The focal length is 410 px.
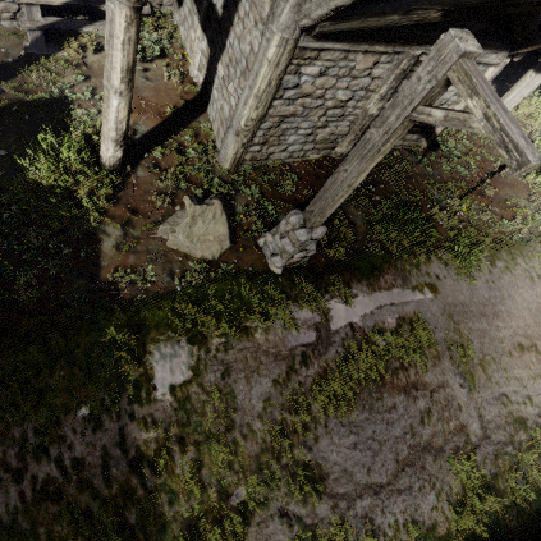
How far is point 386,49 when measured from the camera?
261 inches

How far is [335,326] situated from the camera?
735 centimetres

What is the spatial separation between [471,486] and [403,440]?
4.33ft

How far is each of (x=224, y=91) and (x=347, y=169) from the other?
3.64m

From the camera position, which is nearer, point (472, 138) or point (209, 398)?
point (209, 398)

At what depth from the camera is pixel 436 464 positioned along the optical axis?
6913 millimetres

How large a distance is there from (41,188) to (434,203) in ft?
26.6

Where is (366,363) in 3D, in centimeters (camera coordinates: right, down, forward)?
(166, 160, 727)

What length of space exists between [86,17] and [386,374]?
10464 millimetres

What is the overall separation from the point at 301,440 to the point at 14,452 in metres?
4.02

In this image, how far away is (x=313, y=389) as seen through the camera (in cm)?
687

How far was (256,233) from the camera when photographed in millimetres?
7898

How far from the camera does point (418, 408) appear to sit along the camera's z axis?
7230 millimetres

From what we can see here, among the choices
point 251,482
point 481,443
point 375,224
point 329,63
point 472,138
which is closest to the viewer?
point 251,482

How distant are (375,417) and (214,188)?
16.5 ft

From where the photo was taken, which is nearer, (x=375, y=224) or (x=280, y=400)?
(x=280, y=400)

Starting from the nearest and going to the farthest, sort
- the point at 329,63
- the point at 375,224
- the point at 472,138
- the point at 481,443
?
the point at 329,63, the point at 481,443, the point at 375,224, the point at 472,138

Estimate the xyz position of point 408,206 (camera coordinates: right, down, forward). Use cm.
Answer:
(300, -141, 890)

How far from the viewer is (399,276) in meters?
8.24

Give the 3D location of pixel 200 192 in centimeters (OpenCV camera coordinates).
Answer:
(-140, -156, 801)

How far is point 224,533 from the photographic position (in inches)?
229

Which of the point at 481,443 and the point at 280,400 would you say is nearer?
the point at 280,400

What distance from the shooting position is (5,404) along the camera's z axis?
225 inches
